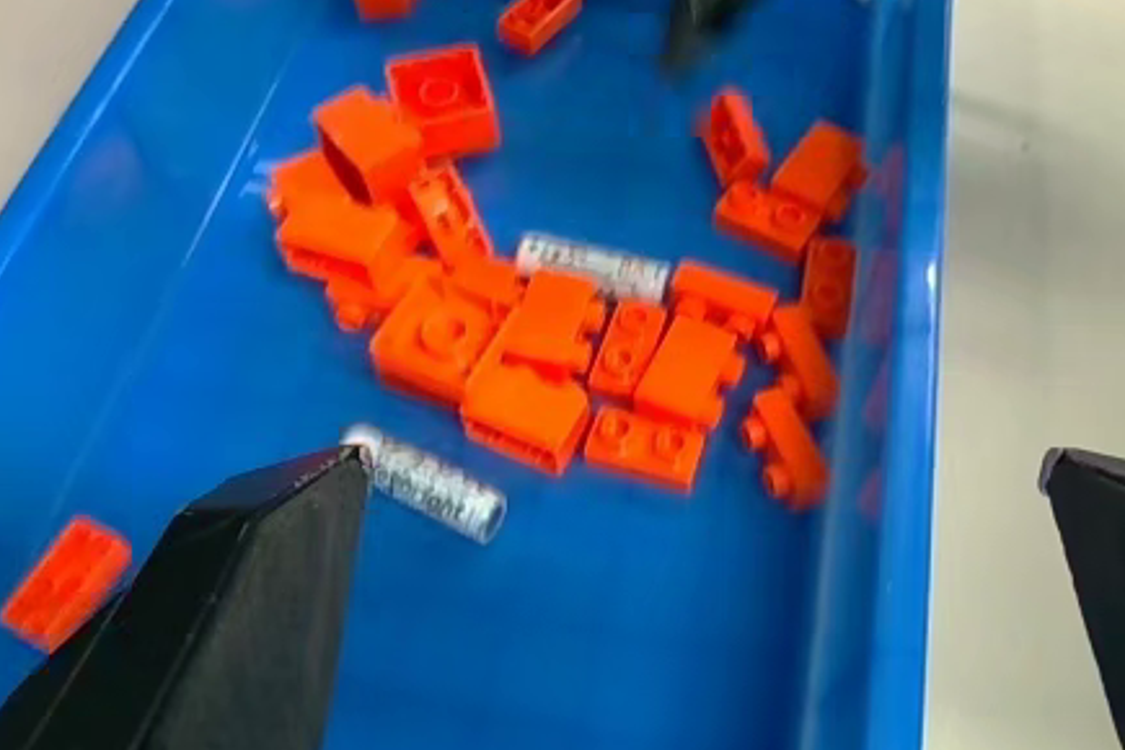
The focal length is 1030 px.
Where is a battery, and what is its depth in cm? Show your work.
Location: (596, 265)
Edge pixels: (517, 250), (665, 286)
Size in the image = √((665 - 517)² + (286 - 250)²) = 152 px
Physical size ≈ 4.4 cm
Distance = focal length · physical size / size in the image = 1030 · 4.4 / 152 = 29.8 cm
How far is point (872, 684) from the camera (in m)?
0.188
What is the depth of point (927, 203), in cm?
24.8
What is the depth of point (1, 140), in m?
0.328
